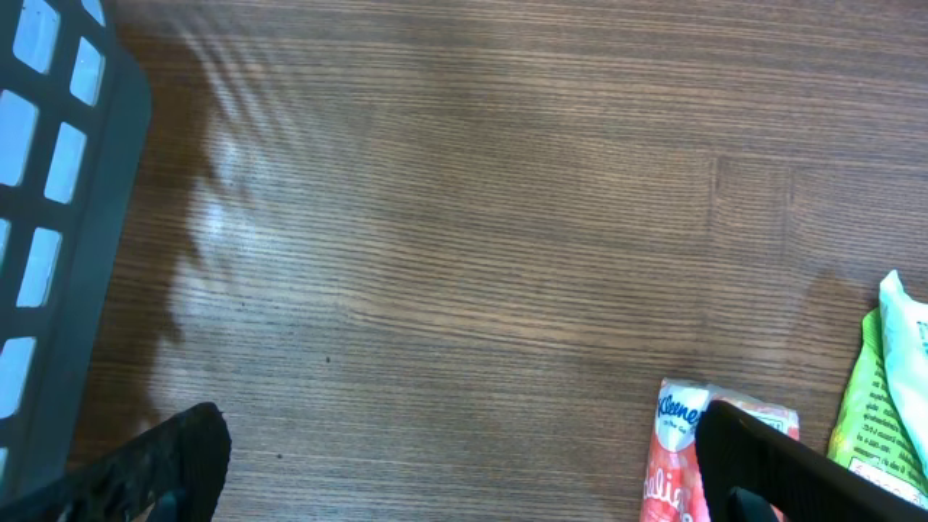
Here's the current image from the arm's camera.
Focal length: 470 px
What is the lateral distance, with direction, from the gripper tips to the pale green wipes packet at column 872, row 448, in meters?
That's 0.168 m to the right.
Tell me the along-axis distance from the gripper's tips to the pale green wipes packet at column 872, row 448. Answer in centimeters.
Something like 6.8 cm.
